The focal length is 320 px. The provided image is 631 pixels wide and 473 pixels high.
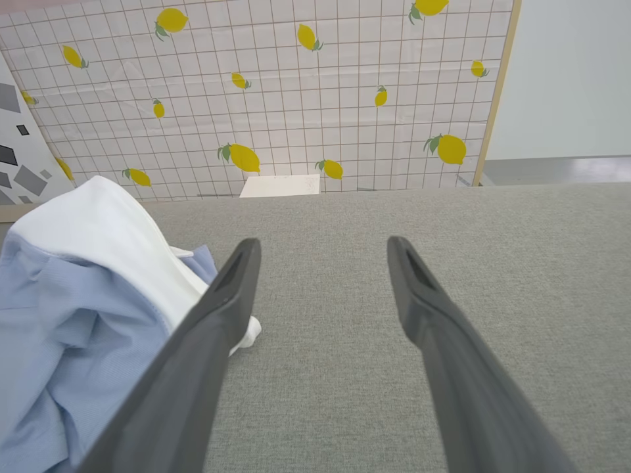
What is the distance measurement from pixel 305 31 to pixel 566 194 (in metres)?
0.631

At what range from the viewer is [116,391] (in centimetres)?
18.4

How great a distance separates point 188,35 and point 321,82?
1.087 ft

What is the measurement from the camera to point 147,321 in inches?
7.82

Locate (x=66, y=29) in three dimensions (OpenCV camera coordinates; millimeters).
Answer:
(-597, -496, 714)

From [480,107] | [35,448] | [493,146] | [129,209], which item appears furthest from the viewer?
[493,146]

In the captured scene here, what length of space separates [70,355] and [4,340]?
0.177 feet

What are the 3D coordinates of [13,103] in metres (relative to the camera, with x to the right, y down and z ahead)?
(-0.830, -0.366, 0.820)

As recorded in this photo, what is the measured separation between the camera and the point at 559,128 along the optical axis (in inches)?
40.27

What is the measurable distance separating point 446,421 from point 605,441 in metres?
0.202

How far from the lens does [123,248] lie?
0.202 m

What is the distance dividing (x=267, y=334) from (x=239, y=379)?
40mm

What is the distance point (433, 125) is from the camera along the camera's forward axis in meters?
0.851

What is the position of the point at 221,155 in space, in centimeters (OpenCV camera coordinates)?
(-27.1, -23.7, 91.8)

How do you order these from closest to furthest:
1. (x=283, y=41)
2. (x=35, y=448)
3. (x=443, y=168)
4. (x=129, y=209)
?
(x=35, y=448)
(x=129, y=209)
(x=283, y=41)
(x=443, y=168)

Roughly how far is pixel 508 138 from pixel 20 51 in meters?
1.424

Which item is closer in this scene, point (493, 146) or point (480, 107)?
point (480, 107)

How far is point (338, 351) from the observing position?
0.783ft

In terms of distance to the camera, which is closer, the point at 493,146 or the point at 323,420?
the point at 323,420

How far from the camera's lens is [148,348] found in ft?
0.640

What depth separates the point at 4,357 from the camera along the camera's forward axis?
0.201 metres

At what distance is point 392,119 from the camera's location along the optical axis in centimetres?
84.5

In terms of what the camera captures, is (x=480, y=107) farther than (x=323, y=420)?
Yes
